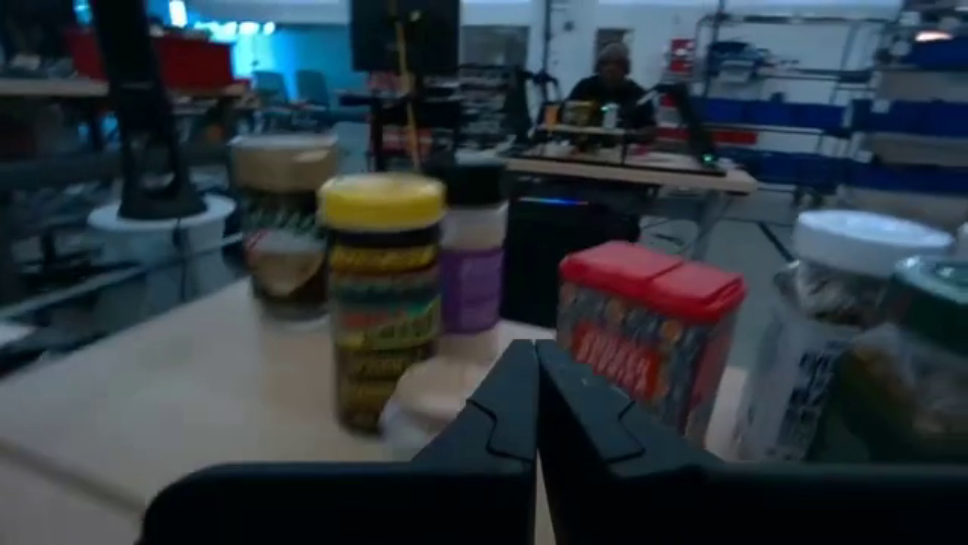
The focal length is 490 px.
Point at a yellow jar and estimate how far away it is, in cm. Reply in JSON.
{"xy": [381, 280], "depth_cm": 18.6}
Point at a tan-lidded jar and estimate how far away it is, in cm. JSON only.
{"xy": [285, 227], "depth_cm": 27.3}
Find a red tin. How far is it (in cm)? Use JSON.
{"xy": [649, 347], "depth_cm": 18.0}
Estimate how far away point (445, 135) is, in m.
2.70
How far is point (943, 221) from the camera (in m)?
4.26
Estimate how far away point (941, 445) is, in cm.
12.2
